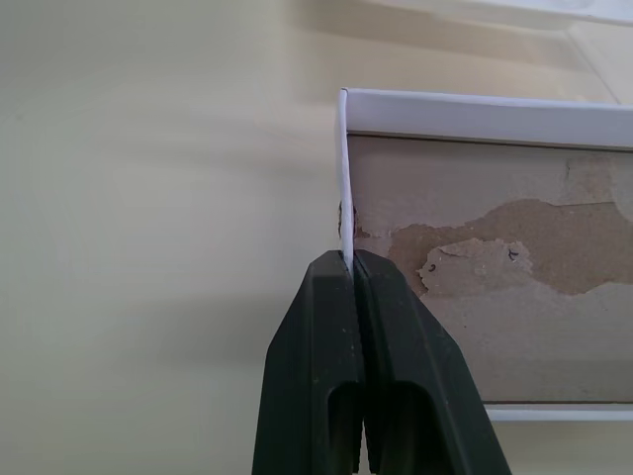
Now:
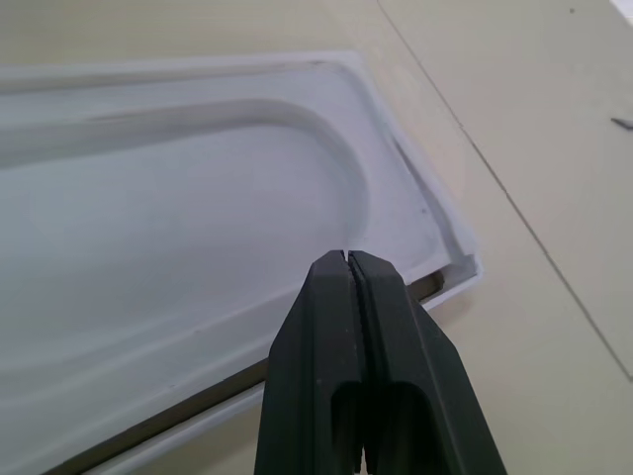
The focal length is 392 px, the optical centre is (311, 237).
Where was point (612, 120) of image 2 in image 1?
out of view
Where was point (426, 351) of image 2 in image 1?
on the gripper
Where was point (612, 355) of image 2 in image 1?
out of view
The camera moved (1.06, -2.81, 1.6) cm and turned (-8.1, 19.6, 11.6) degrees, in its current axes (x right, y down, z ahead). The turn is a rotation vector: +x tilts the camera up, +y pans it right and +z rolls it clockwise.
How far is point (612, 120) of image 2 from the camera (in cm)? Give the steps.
Same point in image 1: out of view, so can't triangulate
Depth ≈ 27.8 cm
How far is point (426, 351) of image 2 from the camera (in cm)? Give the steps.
Same point in image 1: it moves with the camera, so can't triangulate
Depth ≈ 6.3 cm
